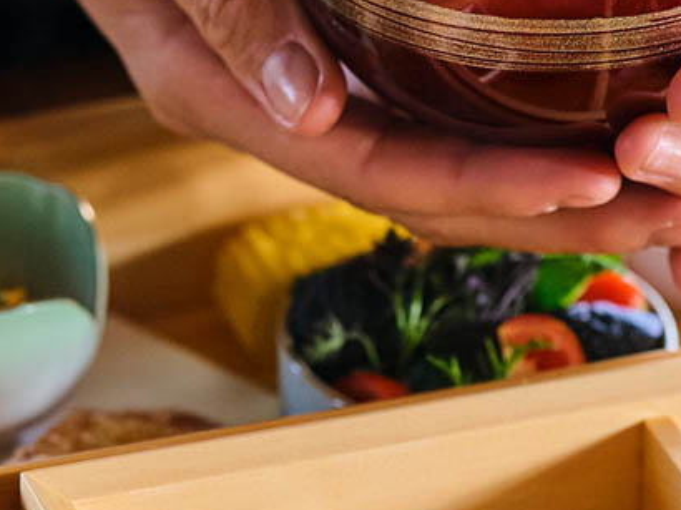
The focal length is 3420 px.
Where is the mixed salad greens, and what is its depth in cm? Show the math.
Pixel: (464, 319)
Edges: (288, 326), (653, 306)
Span in the image = sqrt((653 - 288)**2 + (326 - 306)**2) = 366 px
Real span ~ 8.2 cm
Depth = focal length * real span / span in the image = 3420 * 8.2 / 366 = 76.6 cm
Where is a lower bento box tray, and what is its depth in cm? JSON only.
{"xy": [148, 288], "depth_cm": 81.9}
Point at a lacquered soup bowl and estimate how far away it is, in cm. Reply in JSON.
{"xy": [532, 9], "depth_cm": 63.9}
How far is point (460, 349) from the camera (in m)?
0.751
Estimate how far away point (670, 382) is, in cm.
70.8
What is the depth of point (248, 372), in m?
0.794
